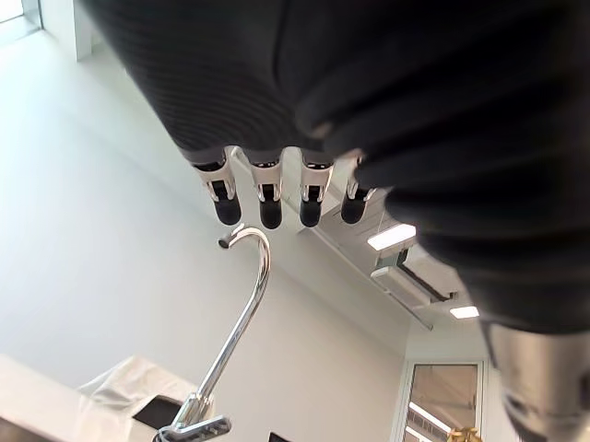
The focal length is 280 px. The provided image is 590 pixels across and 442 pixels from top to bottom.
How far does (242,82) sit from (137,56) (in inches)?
1.03

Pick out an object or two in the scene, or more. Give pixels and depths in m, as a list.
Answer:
- faucet [245,318]: 0.561 m

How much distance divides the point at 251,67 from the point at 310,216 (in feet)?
0.418

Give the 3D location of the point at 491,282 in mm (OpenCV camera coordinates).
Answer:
(48, 14, 70)

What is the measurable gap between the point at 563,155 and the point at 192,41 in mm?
84

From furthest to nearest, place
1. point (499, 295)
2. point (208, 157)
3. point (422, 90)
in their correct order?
point (208, 157) → point (499, 295) → point (422, 90)

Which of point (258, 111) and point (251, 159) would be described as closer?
point (258, 111)

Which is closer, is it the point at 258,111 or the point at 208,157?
the point at 258,111

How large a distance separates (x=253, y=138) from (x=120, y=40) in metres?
0.040

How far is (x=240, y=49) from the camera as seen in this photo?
6.6cm

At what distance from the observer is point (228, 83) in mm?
73

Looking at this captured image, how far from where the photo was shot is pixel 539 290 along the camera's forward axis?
0.212 ft

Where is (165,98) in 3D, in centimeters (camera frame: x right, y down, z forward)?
(-3.8, -3.6, 7.9)

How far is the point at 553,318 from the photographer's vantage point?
0.225 ft

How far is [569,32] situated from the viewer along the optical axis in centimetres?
4.4

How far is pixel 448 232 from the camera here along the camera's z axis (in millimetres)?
68

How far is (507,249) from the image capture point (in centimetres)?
6.2

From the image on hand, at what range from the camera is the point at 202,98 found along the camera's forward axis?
0.076 metres
